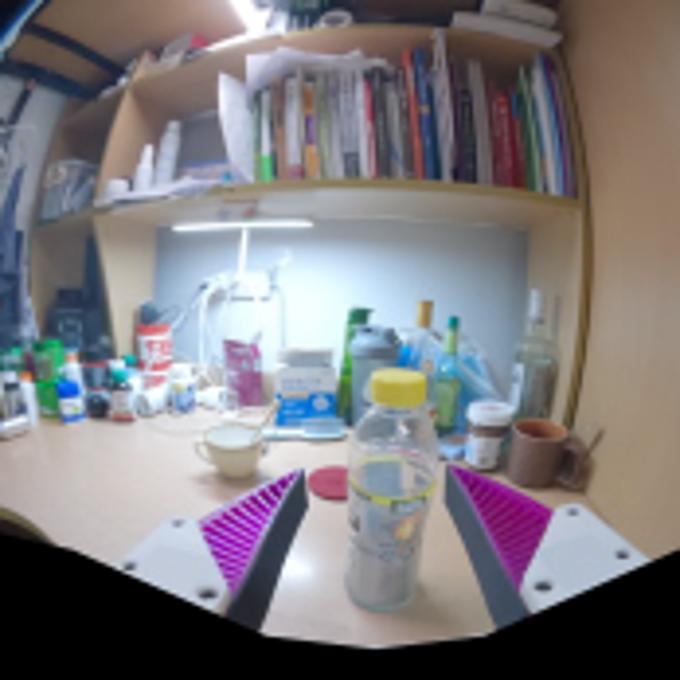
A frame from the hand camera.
can see the white cup:
yep
light wooden desk position in the image:
(115, 498)
measured depth of the surface at (173, 138):
685 millimetres
brown jar pixel:
(545, 451)
